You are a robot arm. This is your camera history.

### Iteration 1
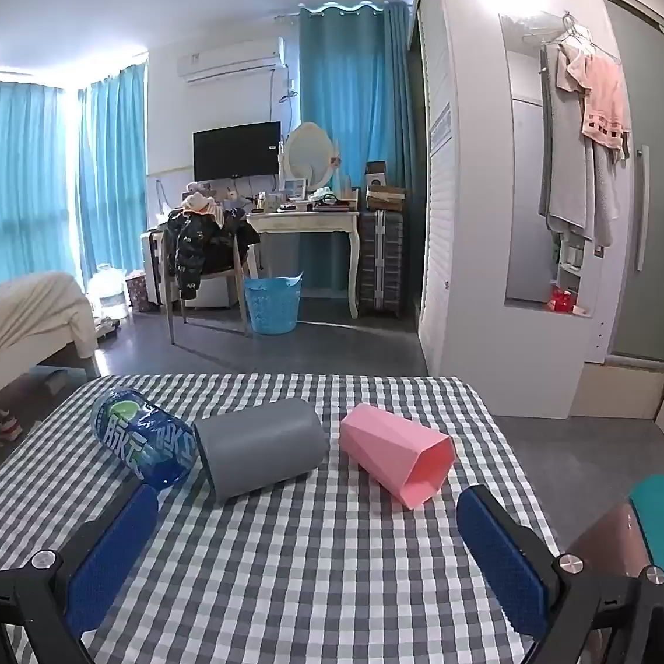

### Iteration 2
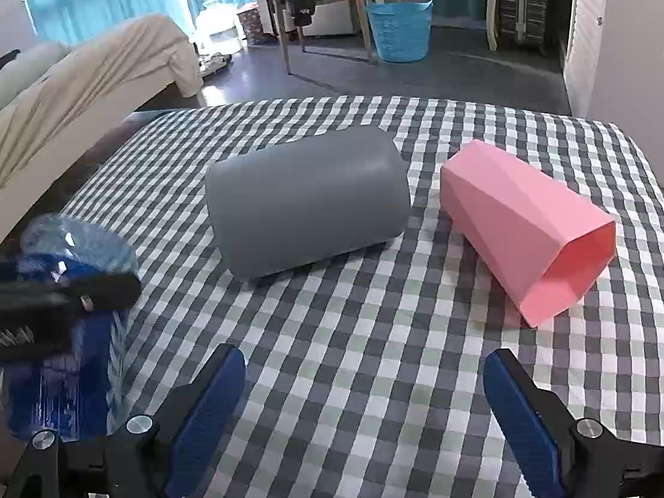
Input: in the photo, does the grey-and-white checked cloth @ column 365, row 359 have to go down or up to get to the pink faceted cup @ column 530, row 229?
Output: up
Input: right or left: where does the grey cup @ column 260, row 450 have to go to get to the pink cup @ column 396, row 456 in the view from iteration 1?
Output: right
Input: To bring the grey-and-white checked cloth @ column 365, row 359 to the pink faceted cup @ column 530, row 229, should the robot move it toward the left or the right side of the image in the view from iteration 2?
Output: right
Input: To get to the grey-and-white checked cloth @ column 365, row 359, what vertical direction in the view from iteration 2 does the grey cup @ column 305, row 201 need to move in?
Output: down
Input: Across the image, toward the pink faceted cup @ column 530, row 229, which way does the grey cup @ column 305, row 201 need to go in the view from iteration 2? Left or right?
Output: right
